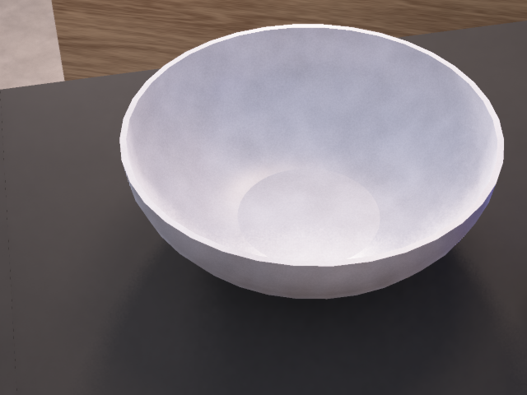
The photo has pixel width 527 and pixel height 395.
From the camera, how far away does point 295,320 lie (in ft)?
1.620

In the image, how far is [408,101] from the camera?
1.848 feet

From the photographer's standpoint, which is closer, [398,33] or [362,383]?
[362,383]

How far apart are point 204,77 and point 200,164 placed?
4.7cm

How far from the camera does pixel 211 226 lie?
1.744 feet

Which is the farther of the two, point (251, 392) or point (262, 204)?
point (262, 204)

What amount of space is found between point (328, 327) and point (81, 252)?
0.424ft

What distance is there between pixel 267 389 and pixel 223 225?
0.100 meters

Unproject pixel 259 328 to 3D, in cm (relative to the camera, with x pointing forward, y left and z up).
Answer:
(49.0, 0.2, -6.0)

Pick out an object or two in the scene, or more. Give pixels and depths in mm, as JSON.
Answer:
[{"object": "bowl", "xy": [311, 158], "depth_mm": 571}]

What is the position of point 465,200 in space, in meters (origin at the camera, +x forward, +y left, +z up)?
(0.511, -0.096, -0.001)

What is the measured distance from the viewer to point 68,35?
49.73 inches

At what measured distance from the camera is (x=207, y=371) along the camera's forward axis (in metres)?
0.472

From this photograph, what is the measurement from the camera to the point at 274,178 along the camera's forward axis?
0.561 meters

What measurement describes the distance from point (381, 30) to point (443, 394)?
2.489 ft

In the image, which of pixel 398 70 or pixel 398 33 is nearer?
pixel 398 70

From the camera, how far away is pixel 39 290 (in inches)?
20.05

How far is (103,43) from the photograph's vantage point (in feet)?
4.134
